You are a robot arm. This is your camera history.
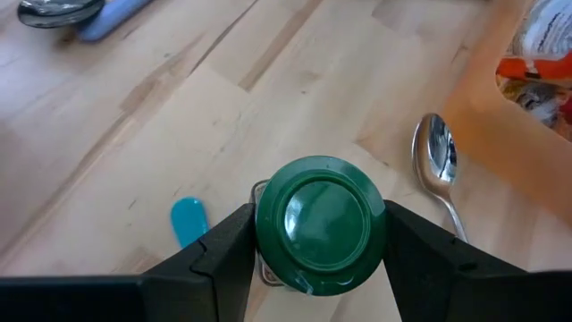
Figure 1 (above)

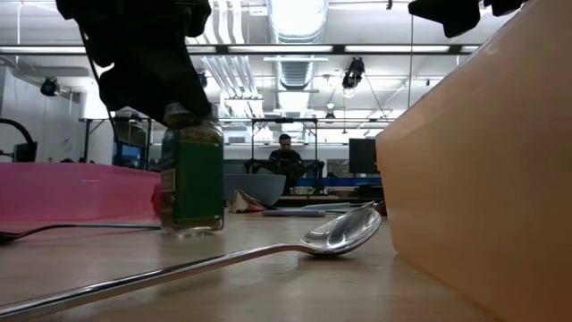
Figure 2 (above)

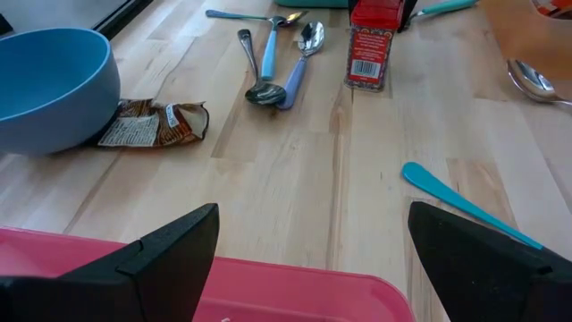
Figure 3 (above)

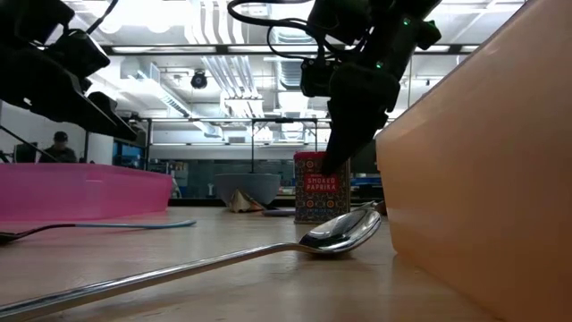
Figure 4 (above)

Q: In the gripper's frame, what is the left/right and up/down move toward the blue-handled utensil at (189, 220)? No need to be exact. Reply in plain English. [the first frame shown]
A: Lining the jaws up with the blue-handled utensil at (189, 220) requires a translation of 7 cm to the left and 4 cm down.
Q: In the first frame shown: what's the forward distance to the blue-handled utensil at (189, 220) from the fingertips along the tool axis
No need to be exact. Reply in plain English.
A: Looking down the gripper's axis, the fingertips are behind the blue-handled utensil at (189, 220) by 6 cm.
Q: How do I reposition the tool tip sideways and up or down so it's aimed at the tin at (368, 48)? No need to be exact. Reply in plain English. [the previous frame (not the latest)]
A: To center the tin at (368, 48) on the tool axis, the gripper moves 7 cm to the right and 7 cm up.
